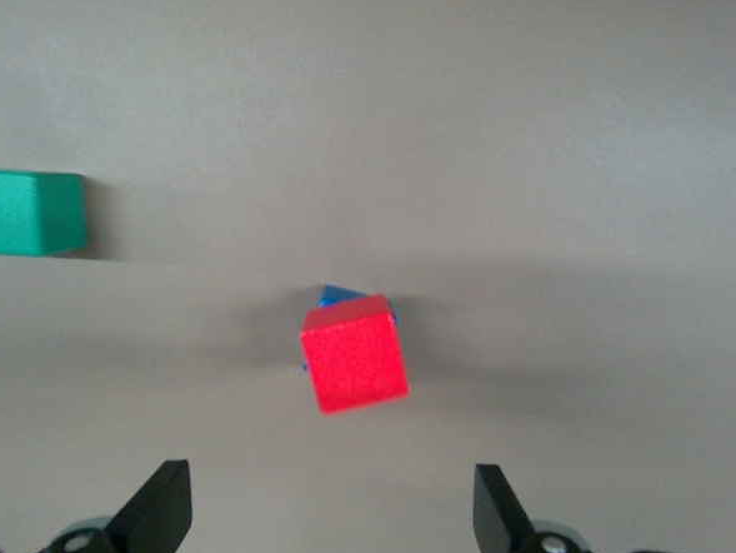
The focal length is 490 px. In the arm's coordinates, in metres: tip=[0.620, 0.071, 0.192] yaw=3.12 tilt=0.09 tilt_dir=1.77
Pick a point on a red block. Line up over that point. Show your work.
Red block: at (348, 338)
Spot straight below the gripper: (343, 374)
Gap right in the image ≈ 0.003 m
Gap up in the image ≈ 0.020 m
Image right, in the arm's axes = (cos(yaw), sin(yaw)) = (cos(3.12), sin(3.12)) = (-1.000, 0.022)
Image up, in the arm's axes = (-sin(yaw), cos(yaw)) = (-0.022, -1.000)
Move = gap right · image right + gap up · image up = 0.003 · (-1.000, 0.022) + 0.020 · (-0.022, -1.000) = (-0.003, -0.020) m
New position = tip + move = (0.620, 0.071) + (-0.003, -0.020) = (0.617, 0.051) m
Length of the move = √((-0.003)² + (-0.020)²) = 0.02022 m
Already lined up (within 0.02 m)? 0.02022 ≥ 0.02, so no
